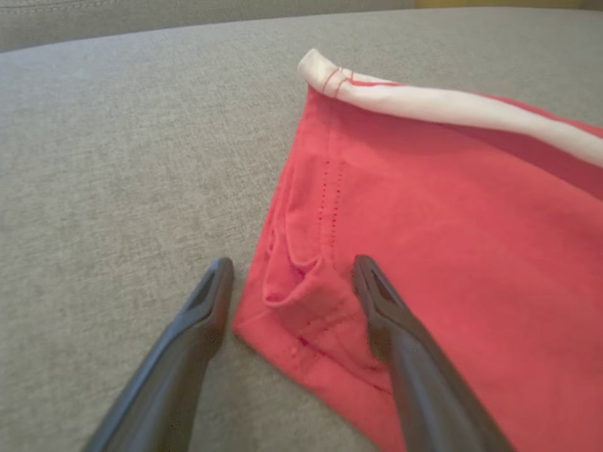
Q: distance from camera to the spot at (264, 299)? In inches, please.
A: Estimated at 3.6 inches.
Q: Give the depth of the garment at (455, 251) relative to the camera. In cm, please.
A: About 10.2 centimetres from the camera.
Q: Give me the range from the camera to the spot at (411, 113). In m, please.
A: The camera is 0.122 metres from the spot at (411, 113).
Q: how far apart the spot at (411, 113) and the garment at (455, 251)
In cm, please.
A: approx 5.6 centimetres
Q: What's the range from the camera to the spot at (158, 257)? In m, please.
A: Estimated at 0.101 metres.
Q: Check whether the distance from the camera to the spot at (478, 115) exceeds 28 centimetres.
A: no
